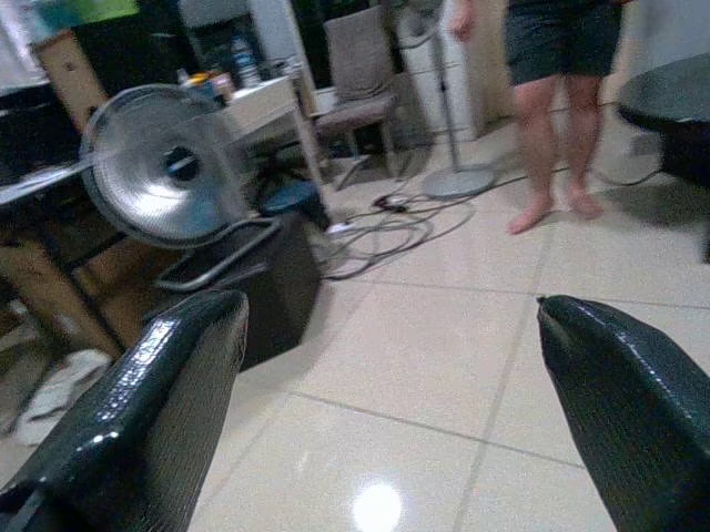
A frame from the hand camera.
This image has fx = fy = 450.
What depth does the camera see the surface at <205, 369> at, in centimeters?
8.0 cm.
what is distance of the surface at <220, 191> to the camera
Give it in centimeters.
125.2 cm.
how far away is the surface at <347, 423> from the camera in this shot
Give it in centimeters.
107.4 cm.
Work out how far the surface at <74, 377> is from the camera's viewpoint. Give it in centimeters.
136.3 cm.
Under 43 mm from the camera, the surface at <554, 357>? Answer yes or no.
No.
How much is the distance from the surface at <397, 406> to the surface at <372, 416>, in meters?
0.065 m.
